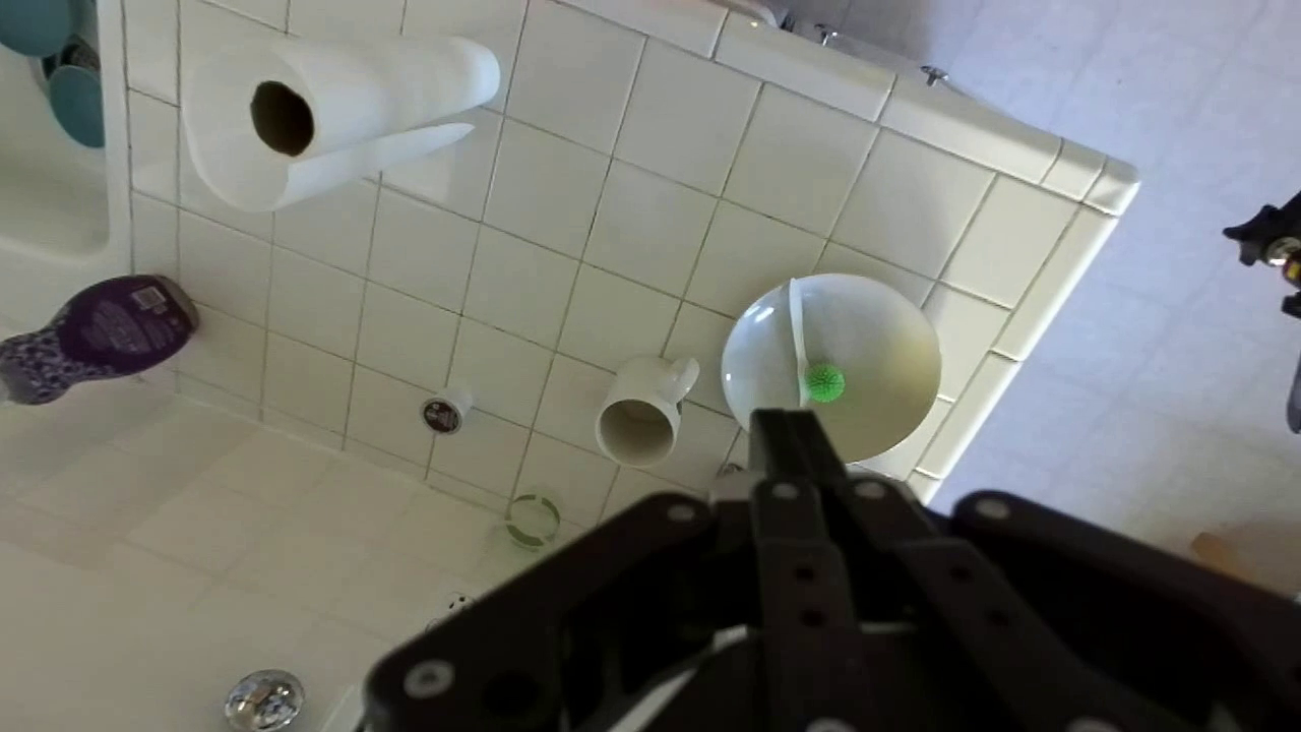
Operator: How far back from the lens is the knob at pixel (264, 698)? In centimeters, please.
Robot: approx. 33.5 centimeters
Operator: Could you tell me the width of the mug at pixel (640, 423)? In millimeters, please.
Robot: approx. 78 millimeters
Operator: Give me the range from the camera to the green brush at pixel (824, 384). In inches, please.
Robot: approx. 29.8 inches
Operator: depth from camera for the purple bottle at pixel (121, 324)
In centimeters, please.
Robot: approx. 80.0 centimeters
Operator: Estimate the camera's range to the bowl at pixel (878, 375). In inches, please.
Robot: approx. 29.8 inches
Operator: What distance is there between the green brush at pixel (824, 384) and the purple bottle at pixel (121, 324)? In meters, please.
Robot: approx. 0.749 meters
